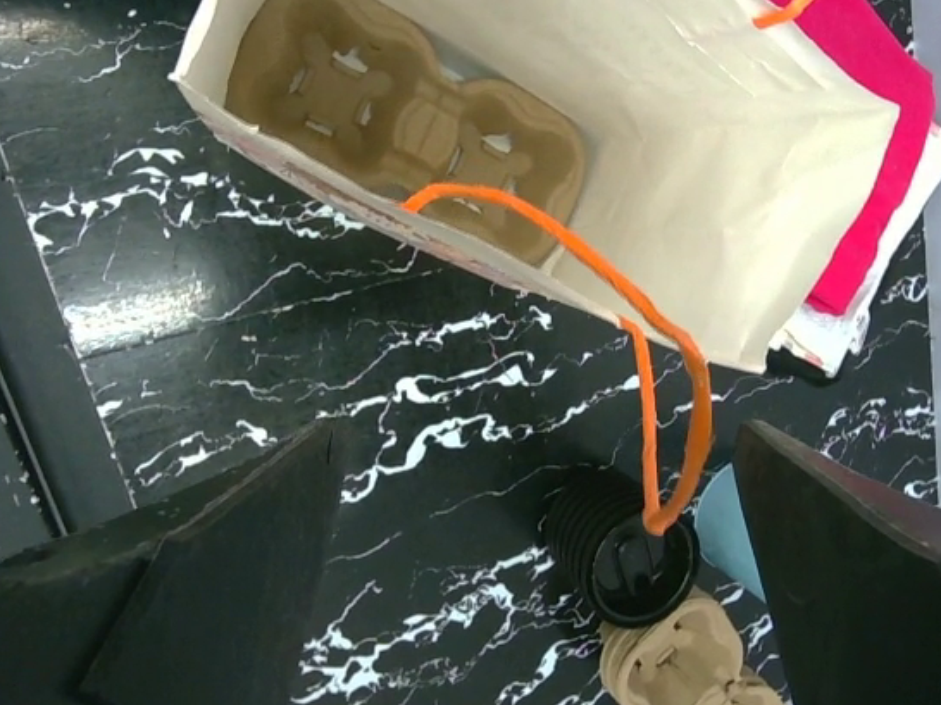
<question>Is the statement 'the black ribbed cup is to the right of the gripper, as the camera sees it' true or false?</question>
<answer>True</answer>
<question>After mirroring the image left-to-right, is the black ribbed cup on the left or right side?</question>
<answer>Left</answer>
